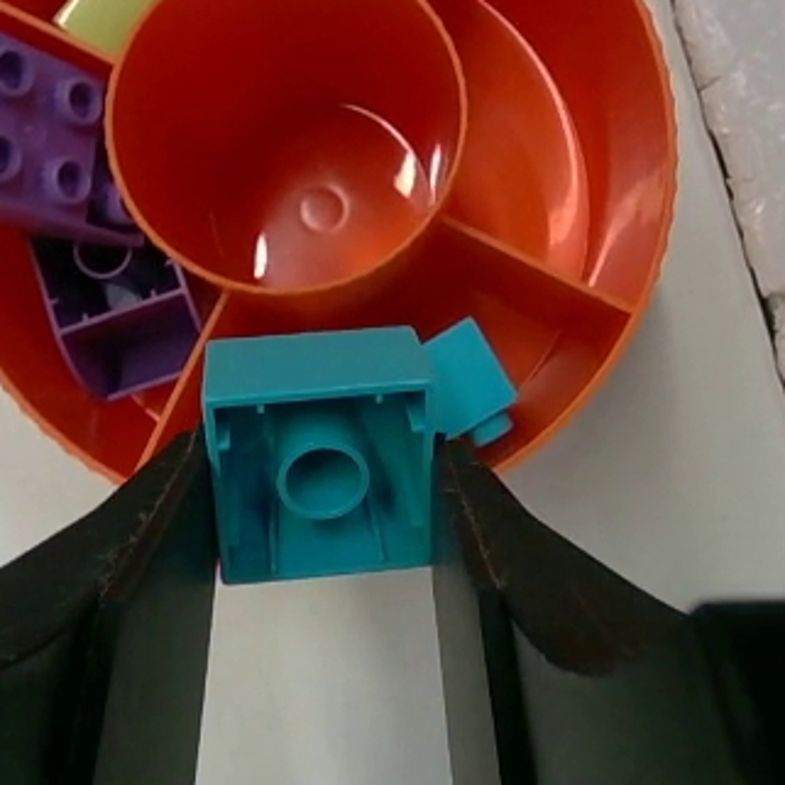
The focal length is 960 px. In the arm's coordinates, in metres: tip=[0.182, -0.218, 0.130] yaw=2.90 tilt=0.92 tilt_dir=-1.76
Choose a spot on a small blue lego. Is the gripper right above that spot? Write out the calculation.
Small blue lego: pixel (478, 394)
Spot straight below the gripper: (327, 465)
Error right in the image: about 0.025 m
Error up in the image: about 0.010 m
Image right, in the arm's axes = (cos(yaw), sin(yaw)) = (cos(2.90), sin(2.90)) = (-0.971, 0.239)
Image up, in the arm's axes = (-sin(yaw), cos(yaw)) = (-0.239, -0.971)
Move = error right * image right + error up * image up = 0.025 * (-0.971, 0.239) + 0.010 * (-0.239, -0.971) = (-0.027, -0.004) m
Target = tip + move = (0.182, -0.218) + (-0.027, -0.004) = (0.155, -0.222) m
Distance to move = sqrt((-0.027)^2 + (-0.004)^2) = 0.027 m
Lined up (within 0.02 m)? 0.027 >= 0.02, so no
